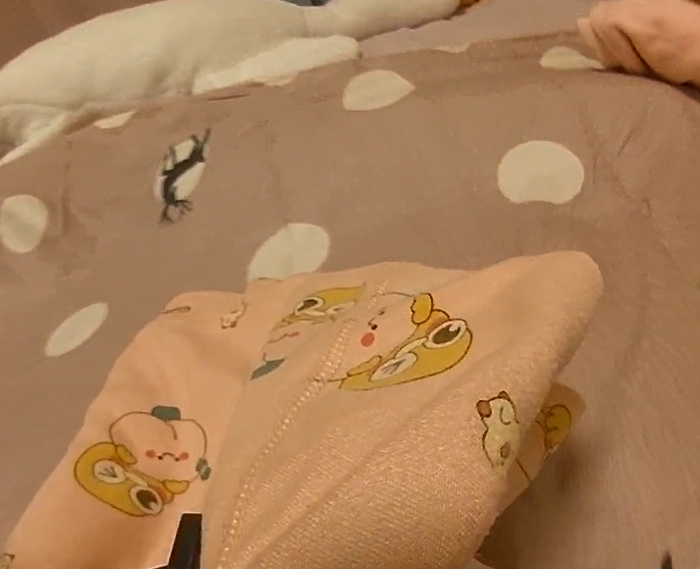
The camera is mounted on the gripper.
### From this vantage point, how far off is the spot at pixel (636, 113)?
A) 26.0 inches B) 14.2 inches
B

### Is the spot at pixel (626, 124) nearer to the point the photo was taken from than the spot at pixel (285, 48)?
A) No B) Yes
B

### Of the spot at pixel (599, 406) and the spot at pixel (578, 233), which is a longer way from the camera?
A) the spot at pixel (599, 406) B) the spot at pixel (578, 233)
B

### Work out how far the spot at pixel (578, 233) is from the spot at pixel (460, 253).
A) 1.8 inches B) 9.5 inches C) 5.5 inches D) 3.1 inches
D

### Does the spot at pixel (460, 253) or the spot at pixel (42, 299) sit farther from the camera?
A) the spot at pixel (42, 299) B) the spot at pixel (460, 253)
A

